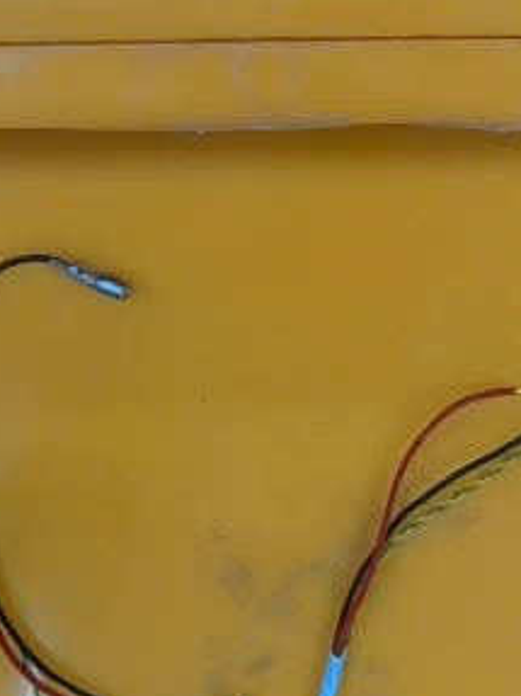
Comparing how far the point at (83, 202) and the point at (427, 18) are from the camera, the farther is the point at (83, 202).
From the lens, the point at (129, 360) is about 26cm away.
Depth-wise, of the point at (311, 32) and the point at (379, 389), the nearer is the point at (311, 32).
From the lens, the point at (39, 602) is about 29cm away.
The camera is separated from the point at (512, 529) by 27cm.
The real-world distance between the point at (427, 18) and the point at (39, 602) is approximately 20cm.
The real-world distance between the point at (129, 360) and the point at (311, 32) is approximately 12cm.
